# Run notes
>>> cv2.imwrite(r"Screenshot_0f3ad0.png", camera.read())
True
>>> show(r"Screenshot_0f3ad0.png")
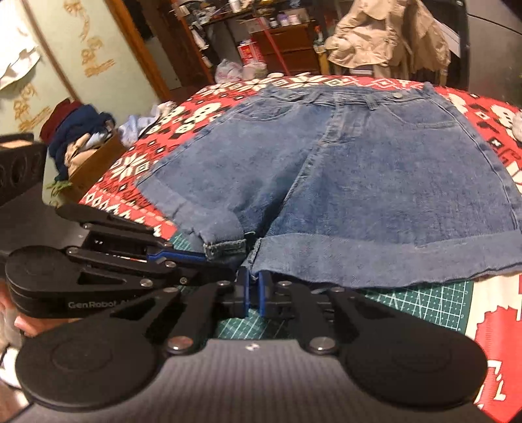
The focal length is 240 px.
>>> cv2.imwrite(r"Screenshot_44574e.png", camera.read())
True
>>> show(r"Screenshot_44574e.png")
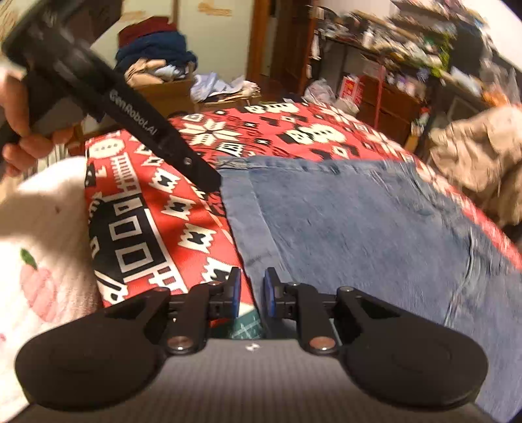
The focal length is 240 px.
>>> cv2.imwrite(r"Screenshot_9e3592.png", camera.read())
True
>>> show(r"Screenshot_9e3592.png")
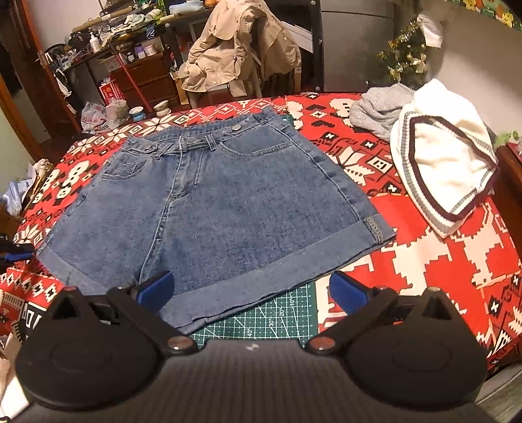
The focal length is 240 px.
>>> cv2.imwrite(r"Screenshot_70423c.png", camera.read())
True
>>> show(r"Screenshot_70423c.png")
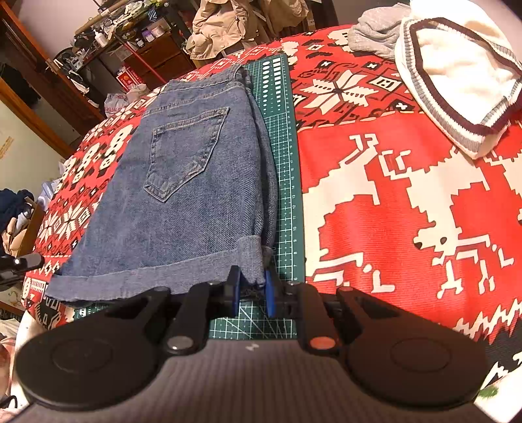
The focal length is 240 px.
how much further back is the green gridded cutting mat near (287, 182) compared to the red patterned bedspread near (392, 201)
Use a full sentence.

Behind the red patterned bedspread near (392, 201), at a greater camera distance, sits the green gridded cutting mat near (287, 182), by 44 mm.

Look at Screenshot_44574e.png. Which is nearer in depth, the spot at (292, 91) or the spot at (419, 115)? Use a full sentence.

Between the spot at (292, 91) and the spot at (419, 115), the one more in the foreground is the spot at (419, 115).

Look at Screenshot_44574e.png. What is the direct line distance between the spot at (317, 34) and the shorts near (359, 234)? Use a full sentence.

The Euclidean distance from the spot at (317, 34) to the shorts near (359, 234) measures 2061 mm.

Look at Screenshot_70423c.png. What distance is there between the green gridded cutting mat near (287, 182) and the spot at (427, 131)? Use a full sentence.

A straight line from the green gridded cutting mat near (287, 182) to the spot at (427, 131) would be 141 mm long.

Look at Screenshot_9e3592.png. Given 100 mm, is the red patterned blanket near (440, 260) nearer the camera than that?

No.

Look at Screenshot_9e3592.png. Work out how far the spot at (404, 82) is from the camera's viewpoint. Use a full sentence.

The spot at (404, 82) lies at roughly 1018 mm from the camera.

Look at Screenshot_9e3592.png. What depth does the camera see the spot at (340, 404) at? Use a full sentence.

The scene depth at the spot at (340, 404) is 35 mm.

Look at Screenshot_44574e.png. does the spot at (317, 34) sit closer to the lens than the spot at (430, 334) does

No.

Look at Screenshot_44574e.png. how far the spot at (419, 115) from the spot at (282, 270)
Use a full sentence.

As the crow flies, the spot at (419, 115) to the spot at (282, 270) is 1692 mm.

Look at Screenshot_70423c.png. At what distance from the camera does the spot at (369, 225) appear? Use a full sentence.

The distance from the camera to the spot at (369, 225) is 157 mm.

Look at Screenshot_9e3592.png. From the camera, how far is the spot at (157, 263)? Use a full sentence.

The distance between the camera and the spot at (157, 263) comes out to 253 mm.

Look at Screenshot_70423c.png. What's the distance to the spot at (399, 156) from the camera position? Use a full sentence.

From the lens, the spot at (399, 156) is about 172 mm away.

